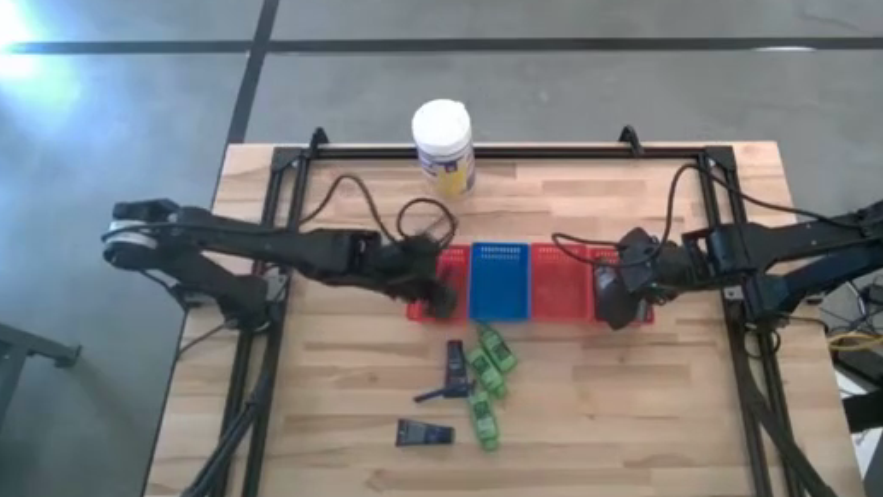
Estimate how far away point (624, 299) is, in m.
0.814
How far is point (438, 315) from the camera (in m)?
0.836
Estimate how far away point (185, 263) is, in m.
0.767
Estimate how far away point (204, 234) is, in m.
0.677
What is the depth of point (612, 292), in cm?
81.0
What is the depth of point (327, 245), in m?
0.749
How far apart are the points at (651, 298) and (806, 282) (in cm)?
24.5
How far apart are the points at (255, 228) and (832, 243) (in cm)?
73.5
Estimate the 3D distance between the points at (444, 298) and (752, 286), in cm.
51.8
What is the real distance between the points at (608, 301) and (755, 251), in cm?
21.2
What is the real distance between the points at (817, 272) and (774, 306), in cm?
8.6
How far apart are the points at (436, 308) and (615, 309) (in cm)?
27.1
